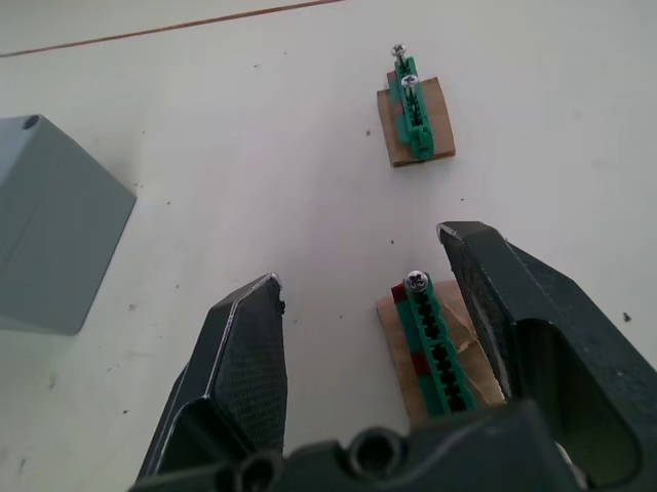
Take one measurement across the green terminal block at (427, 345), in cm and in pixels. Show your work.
Physical size ≈ 1.1 cm
Endpoints: (410, 351), (449, 338)
Size in pixels = sqrt((449 - 410)^2 + (351 - 338)^2) = 41 px
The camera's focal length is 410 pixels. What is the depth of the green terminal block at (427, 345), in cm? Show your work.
Depth = focal length * physical size / size in pixels = 410 * 1.1 / 41 = 11.0 cm
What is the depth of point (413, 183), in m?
0.143
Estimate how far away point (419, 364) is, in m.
0.108
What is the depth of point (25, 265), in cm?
13.2
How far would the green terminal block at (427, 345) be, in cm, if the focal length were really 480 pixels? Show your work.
Depth = focal length * physical size / size in pixels = 480 * 1.1 / 41 = 12.9 cm
